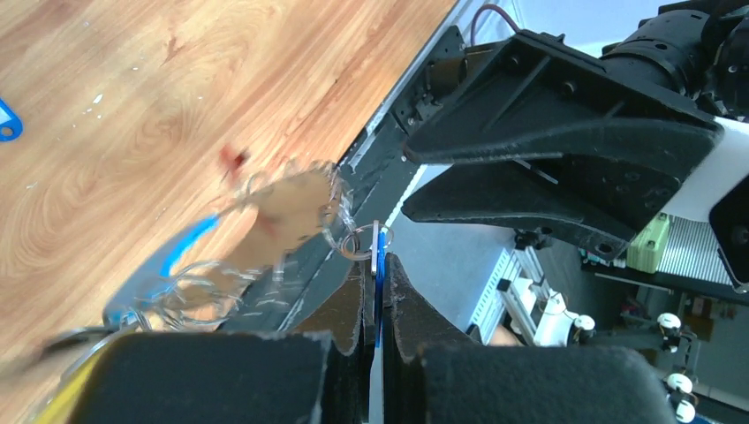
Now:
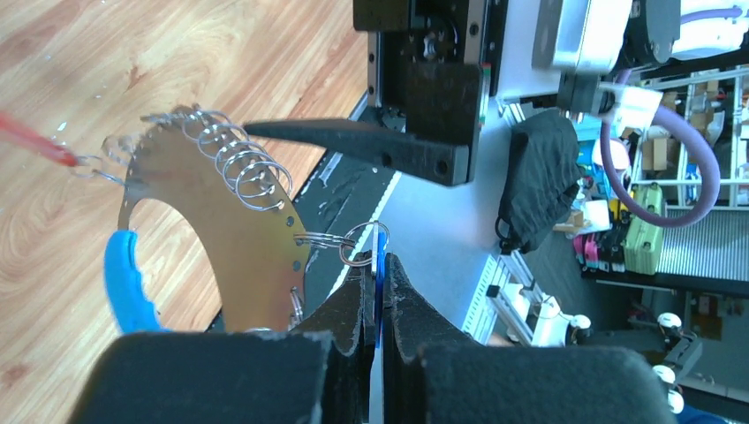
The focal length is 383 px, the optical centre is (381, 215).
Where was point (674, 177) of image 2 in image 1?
hidden
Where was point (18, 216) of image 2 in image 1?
[52, 191]
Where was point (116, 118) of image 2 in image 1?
[151, 93]
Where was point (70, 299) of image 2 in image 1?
[99, 276]
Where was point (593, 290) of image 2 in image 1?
[591, 283]
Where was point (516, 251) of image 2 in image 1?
[530, 247]
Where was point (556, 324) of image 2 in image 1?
[559, 321]
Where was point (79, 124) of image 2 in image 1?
[114, 97]
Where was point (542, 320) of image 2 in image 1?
[547, 315]
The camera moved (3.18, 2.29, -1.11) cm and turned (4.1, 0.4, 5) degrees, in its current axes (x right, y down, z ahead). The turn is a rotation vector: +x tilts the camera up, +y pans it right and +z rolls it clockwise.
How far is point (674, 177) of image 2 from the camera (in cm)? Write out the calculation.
In image 1: hidden, so can't triangulate
Estimated depth: about 380.7 cm
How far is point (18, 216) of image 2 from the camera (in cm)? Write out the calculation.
In image 1: (52, 191)
Lens distortion: small
With the camera's turn undone = (52, 191) rotated by (-4.1, -0.4, -5) degrees = (47, 247)
Parallax in y = 247 - 216 = 31 px
Pixels from centre = 247 - 215 = 32 px
Depth = (focal length * move down - pixels from centre * move ahead) / parallax = (383 * 2.29 - 32 * (-1.11)) / 31 = (877.07 - (-35.52)) / 31 = 912.59 / 31 = 29.4 cm
